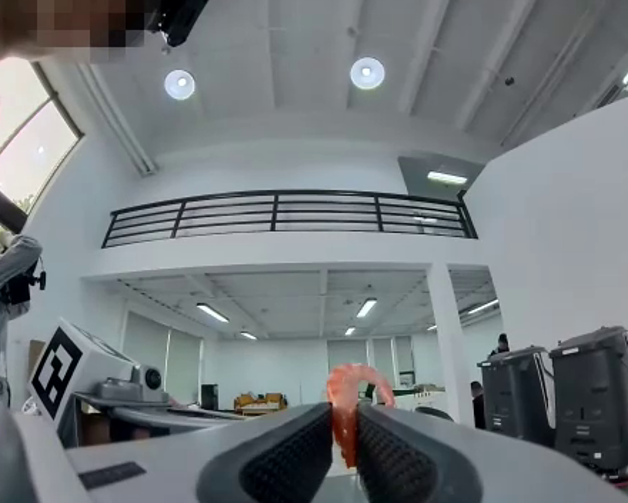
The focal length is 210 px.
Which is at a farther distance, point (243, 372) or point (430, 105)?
point (243, 372)

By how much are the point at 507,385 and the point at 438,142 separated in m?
4.64

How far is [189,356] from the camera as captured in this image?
16.812 ft

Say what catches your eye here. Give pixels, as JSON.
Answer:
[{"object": "shrimp", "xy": [347, 403]}]

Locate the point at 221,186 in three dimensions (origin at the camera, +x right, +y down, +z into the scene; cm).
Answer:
(-152.0, -109.5, 353.2)

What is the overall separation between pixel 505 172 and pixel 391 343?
5491 millimetres

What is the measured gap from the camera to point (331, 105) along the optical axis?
4237 millimetres

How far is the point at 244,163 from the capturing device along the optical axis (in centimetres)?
378.0

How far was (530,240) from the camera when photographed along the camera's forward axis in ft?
5.76

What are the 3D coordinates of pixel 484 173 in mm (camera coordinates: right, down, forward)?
(2431, -1267, 2587)

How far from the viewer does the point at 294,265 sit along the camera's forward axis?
2514 mm

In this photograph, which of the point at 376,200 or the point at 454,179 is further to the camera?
the point at 454,179

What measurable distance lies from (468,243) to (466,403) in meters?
2.14

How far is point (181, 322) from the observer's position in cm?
491.7

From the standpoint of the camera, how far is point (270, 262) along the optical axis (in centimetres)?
246.5

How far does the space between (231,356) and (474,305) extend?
23.302 ft

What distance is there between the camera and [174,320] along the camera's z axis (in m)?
4.72

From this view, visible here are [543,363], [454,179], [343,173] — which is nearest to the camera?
[543,363]
